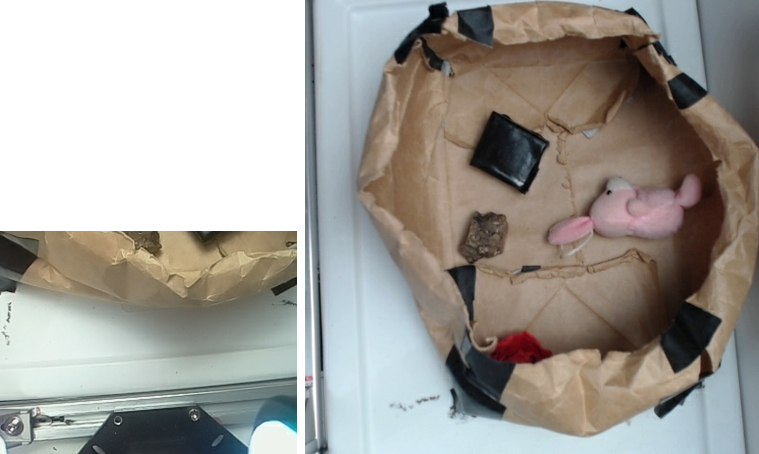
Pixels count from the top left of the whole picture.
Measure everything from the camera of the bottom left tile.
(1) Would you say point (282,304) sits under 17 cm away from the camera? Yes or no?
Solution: No.
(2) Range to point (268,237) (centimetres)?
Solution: It's 28.7 cm away.
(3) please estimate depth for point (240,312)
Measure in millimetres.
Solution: Roughly 287 mm.
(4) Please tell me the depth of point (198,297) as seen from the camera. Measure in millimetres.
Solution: About 173 mm.
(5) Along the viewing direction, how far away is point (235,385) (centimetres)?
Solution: About 28.9 cm.
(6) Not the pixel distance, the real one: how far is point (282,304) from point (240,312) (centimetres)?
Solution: Approximately 3.7 cm.
